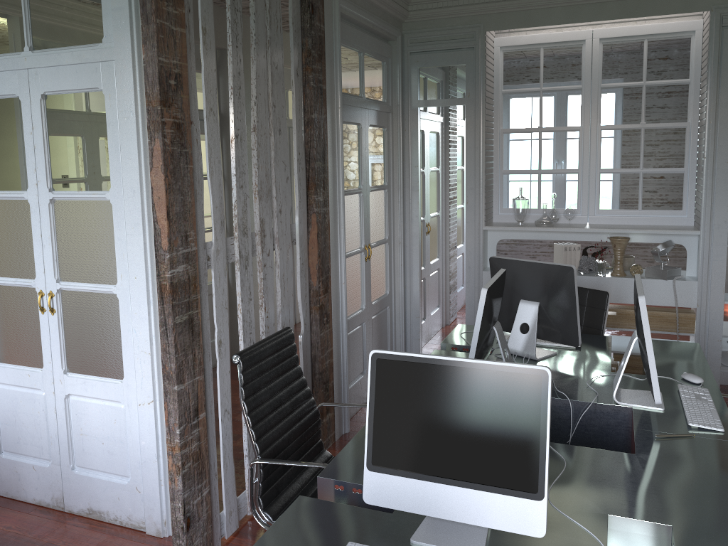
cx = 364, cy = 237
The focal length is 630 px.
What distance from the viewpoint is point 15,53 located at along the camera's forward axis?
293 cm

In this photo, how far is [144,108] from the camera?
2714mm

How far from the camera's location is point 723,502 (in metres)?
1.82

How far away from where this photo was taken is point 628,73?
15.3 feet

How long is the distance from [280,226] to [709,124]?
2.97 m

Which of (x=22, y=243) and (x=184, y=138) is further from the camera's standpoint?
(x=22, y=243)

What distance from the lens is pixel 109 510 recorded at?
3057 mm

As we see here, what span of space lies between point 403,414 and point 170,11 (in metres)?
1.70

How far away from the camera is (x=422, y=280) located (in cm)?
581

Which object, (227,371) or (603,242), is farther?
(603,242)

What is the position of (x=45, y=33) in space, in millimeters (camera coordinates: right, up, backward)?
(-1444, 929, -2858)

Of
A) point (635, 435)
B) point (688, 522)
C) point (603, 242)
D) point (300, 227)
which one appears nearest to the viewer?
point (688, 522)

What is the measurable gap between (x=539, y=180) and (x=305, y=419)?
3.09m

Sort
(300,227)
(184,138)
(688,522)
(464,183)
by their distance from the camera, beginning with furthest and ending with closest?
(464,183) → (300,227) → (184,138) → (688,522)

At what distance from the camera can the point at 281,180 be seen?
3.27 metres

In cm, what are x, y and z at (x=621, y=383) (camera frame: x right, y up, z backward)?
(114, -64, -278)

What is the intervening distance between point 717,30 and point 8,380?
4.69m

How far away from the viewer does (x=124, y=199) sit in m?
2.77

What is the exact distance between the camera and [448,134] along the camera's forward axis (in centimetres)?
635

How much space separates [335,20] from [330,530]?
2887 millimetres

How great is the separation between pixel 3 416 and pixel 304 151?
211 centimetres

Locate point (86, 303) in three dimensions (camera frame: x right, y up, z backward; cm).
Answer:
(-131, -31, -297)

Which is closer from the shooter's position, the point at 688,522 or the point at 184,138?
the point at 688,522
